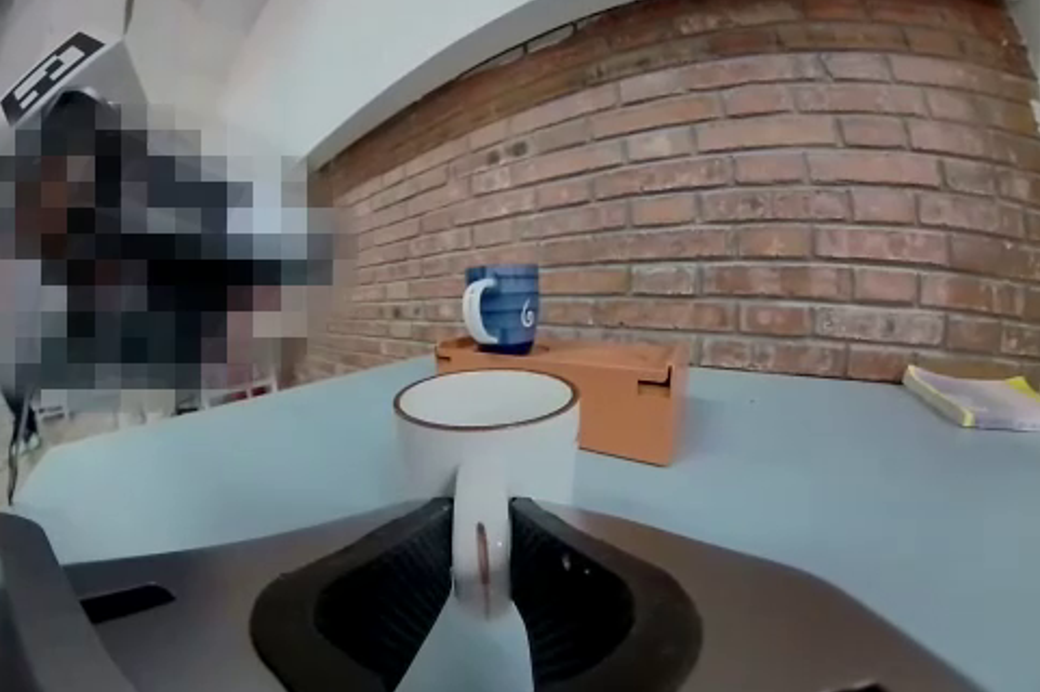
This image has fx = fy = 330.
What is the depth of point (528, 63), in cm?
57.2
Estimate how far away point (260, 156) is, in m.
1.274
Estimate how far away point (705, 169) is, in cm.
42.2
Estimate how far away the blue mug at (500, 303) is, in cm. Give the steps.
Actual size ≈ 8.3 cm
Opposite edges: (500, 264), (500, 351)
Apparent size = 351 − 264 = 87 px
Distance = focal length × actual size ÷ apparent size = 330 × 8.3 ÷ 87 = 31.5 cm
